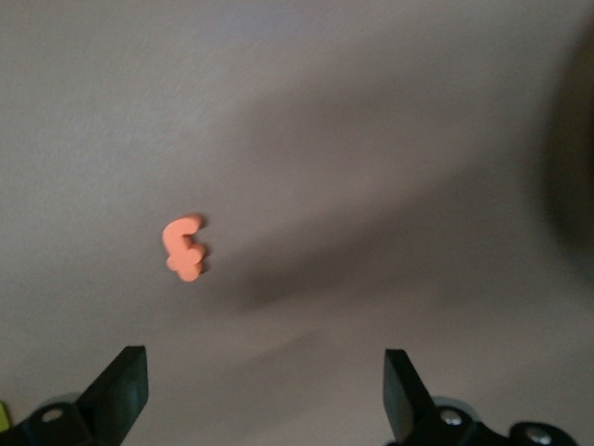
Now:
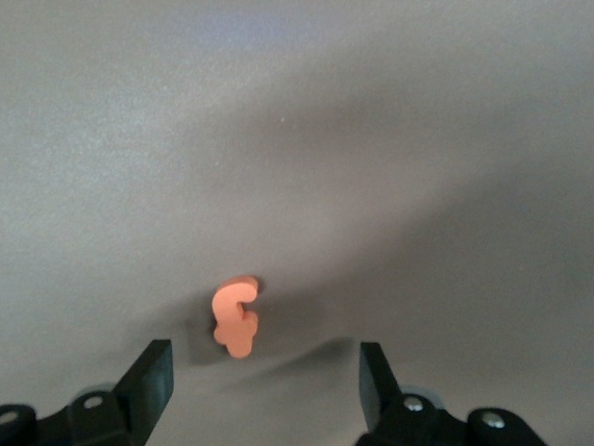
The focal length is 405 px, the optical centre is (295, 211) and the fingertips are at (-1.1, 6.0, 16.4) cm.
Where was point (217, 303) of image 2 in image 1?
[167, 236]
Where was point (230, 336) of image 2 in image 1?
[180, 263]
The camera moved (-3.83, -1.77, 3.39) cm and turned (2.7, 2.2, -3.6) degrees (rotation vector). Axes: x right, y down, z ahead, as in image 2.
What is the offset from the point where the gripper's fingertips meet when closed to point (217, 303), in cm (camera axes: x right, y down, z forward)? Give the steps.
Match in image 1: (167, 236)
Lens distortion: small
Without the rotation = (167, 236) rotated by (-2.7, -2.2, 3.6) degrees = (147, 247)
Disparity in x = 147 − 217 = -70 px
Pixels from centre = 147 − 295 = -148 px
Depth = (focal length × move right − pixels from centre × move ahead) ÷ disparity = (405 × (-3.83) − (-148) × 3.39) ÷ (-70) = (-1551.15 − (-501.72)) ÷ (-70) = -1049.43 ÷ (-70) = 15.0 cm
Right of the camera = (x − centre x) × depth ÷ focal length = (217 − 295) × 15.0 ÷ 405 = -2.9 cm
Down from the camera = (y − centre y) × depth ÷ focal length = (303 − 211) × 15.0 ÷ 405 = 3.4 cm
From the fingertips = (right, down, depth) − fingertips = (-2.9, 3.4, 15.0) − (-1.1, 6.0, 16.4) = (-1.8, -2.6, -1.4) cm
Between the fingers? no
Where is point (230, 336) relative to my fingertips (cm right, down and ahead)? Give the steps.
Match in image 1: (180, 263)
Lens distortion: small
Without the rotation = (180, 263) rotated by (-2.7, -2.2, 3.6) degrees = (158, 275)
Disparity in x = 158 − 230 = -72 px
Pixels from centre = 158 − 295 = -137 px
Depth = (focal length × move right − pixels from centre × move ahead) ÷ disparity = (405 × (-3.83) − (-137) × 3.39) ÷ (-72) = (-1551.15 − (-464.43)) ÷ (-72) = -1086.72 ÷ (-72) = 15.1 cm
Right of the camera = (x − centre x) × depth ÷ focal length = (230 − 295) × 15.1 ÷ 405 = -2.4 cm
Down from the camera = (y − centre y) × depth ÷ focal length = (336 − 211) × 15.1 ÷ 405 = 4.7 cm
From the fingertips = (right, down, depth) − fingertips = (-2.4, 4.7, 15.1) − (-1.1, 6.0, 16.4) = (-1.3, -1.3, -1.3) cm
Between the fingers? maybe
